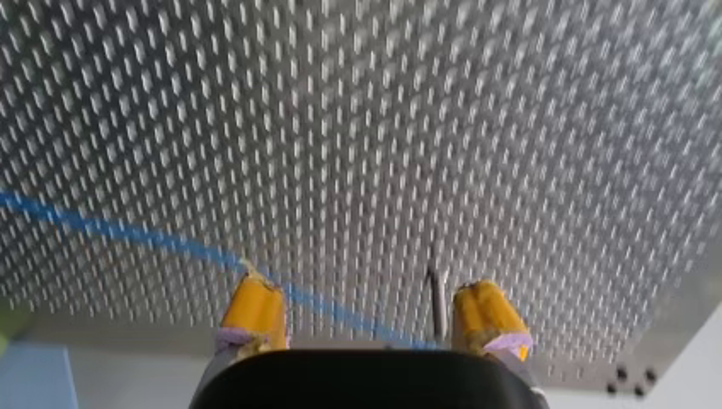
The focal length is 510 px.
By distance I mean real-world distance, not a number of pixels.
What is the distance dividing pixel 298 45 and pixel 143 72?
10.8cm

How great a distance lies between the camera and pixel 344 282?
18.34 inches

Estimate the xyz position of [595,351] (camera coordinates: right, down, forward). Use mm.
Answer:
(230, 132, 510)

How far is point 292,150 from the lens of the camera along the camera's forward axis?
1.231ft

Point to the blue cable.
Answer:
(128, 232)

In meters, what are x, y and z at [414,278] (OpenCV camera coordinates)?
(0.046, 0.053, 0.458)

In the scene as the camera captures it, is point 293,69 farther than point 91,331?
No

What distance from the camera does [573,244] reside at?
0.418 meters

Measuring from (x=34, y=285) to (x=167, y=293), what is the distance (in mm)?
130

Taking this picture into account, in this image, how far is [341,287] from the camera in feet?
1.544

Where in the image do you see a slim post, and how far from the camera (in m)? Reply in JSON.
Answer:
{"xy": [438, 299], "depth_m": 0.436}

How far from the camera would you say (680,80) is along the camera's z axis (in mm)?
322

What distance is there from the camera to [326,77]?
336 mm

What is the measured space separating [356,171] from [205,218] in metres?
0.138

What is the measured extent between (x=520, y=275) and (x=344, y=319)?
0.171m

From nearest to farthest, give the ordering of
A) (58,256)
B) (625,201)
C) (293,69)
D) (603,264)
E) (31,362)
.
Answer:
1. (293,69)
2. (625,201)
3. (603,264)
4. (58,256)
5. (31,362)

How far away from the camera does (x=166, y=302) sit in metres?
0.501

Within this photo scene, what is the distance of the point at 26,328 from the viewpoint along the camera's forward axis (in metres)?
0.544

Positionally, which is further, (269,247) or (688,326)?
(688,326)
